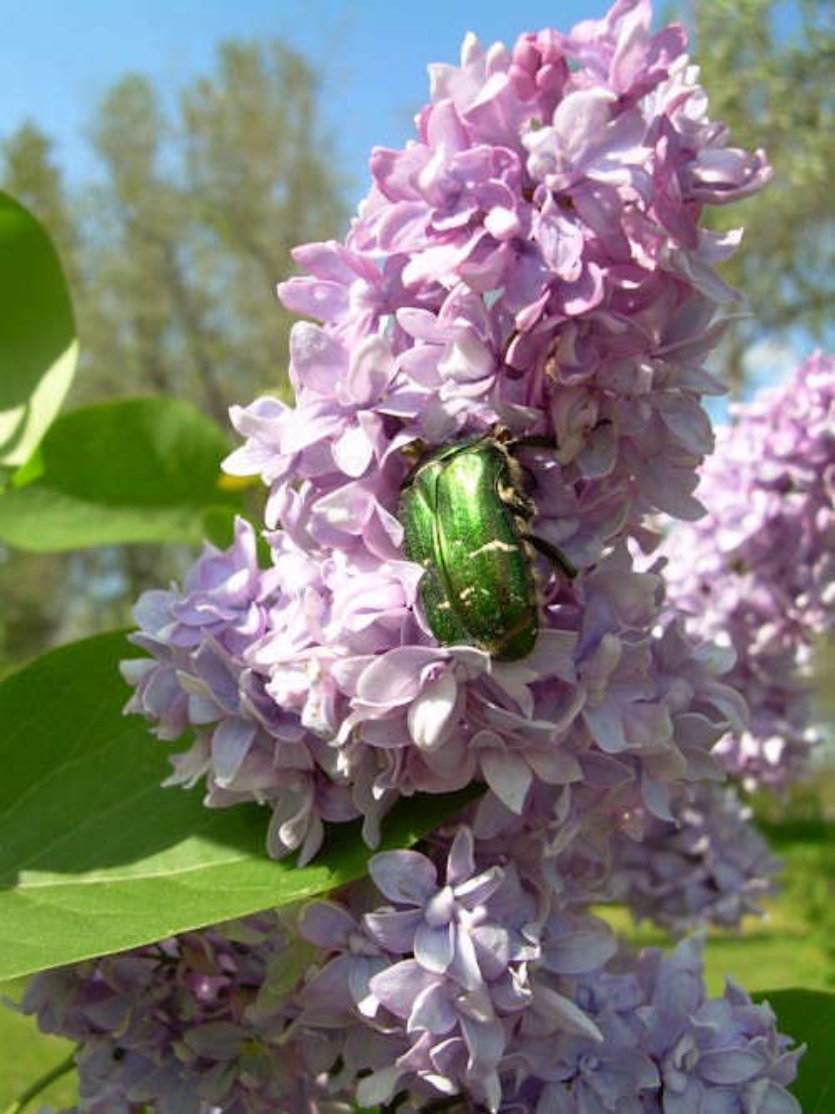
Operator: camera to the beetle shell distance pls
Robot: 0.166 m
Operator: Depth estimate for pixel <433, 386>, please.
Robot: 0.170 m
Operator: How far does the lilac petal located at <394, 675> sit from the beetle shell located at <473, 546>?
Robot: 0.013 m
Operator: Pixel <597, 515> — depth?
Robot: 0.176 m
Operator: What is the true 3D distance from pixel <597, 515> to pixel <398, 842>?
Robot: 0.035 m
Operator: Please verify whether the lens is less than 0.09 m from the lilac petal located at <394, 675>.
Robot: no
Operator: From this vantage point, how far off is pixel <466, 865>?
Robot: 0.177 m
